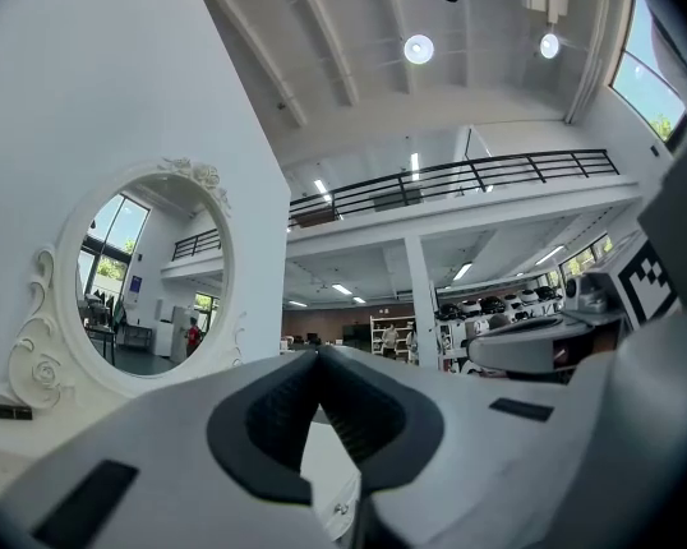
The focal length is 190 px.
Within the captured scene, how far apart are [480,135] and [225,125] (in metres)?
4.87

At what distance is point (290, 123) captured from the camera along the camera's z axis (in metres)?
3.84

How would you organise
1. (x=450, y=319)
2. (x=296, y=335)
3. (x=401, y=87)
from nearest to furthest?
(x=450, y=319)
(x=401, y=87)
(x=296, y=335)

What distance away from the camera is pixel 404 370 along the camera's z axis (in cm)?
7.2

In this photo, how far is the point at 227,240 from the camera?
59.5cm

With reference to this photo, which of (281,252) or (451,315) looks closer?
(281,252)

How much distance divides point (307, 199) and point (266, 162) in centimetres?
279.4

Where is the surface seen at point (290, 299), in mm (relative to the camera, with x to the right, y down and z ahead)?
(-1707, 834, 6104)

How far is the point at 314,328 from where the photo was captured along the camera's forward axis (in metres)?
6.99

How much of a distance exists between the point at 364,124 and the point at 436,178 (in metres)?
2.14

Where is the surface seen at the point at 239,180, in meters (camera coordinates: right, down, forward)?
(-0.425, -0.384, 0.661)

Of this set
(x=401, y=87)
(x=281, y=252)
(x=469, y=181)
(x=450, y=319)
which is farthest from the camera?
(x=401, y=87)

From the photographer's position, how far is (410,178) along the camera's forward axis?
3.18 meters

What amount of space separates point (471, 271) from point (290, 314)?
5.95 meters

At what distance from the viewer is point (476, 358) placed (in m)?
0.15

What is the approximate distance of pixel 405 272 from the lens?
4.62 metres

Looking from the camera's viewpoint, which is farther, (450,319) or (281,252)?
(450,319)

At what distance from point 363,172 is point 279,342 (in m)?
5.16

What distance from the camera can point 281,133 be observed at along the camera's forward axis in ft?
13.39

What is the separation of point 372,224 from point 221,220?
2.46 m

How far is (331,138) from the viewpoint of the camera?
3.80 meters

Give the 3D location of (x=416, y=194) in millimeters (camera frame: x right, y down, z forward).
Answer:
(1285, -1334, 3052)

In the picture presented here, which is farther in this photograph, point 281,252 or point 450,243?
point 450,243
